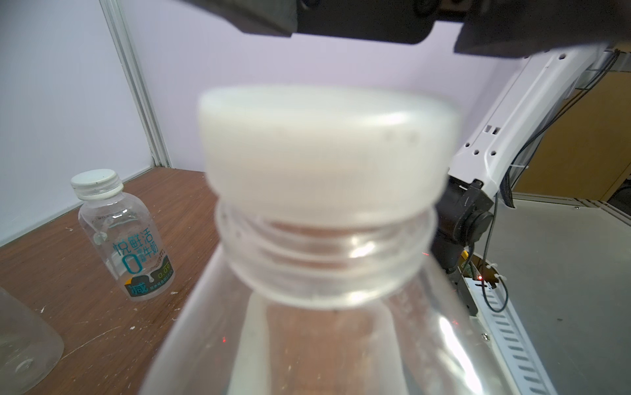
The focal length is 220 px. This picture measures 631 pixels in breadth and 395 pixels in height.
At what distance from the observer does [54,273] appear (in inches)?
13.33

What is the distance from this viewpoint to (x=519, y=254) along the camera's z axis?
41.4 centimetres

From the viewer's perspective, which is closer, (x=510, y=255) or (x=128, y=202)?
(x=128, y=202)

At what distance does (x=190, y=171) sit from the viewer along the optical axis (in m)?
0.66

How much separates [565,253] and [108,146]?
101.6 cm

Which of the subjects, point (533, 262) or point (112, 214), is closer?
point (112, 214)

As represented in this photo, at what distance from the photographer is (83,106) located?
47.4 centimetres

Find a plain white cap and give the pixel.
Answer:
[327,150]

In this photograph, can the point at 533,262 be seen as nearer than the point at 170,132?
Yes

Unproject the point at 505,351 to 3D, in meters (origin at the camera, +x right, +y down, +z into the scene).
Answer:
(0.237, 0.158, 0.275)

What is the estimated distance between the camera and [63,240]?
1.313 ft

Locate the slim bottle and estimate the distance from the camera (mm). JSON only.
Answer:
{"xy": [129, 246], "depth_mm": 262}

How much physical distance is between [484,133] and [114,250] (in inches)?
18.54

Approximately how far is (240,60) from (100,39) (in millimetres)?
298

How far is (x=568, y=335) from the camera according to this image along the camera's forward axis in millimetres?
295

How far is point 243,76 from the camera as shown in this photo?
1.736 ft

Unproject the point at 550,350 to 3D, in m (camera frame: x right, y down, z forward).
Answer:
(0.299, 0.160, 0.278)

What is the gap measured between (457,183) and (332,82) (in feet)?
1.17

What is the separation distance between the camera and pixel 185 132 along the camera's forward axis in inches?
24.23
